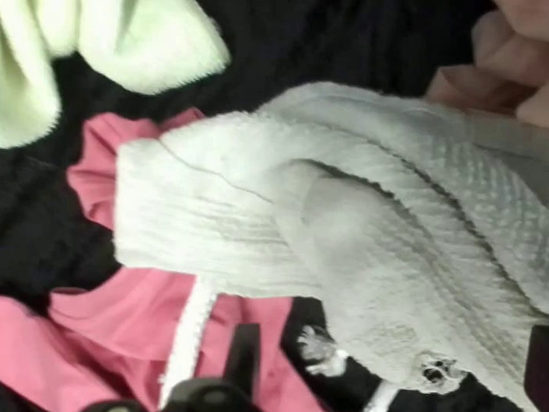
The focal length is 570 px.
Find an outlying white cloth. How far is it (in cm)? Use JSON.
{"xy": [469, 227], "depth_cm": 18.1}
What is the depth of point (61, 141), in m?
0.303
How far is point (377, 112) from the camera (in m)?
0.211
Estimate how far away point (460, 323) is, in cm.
18.0
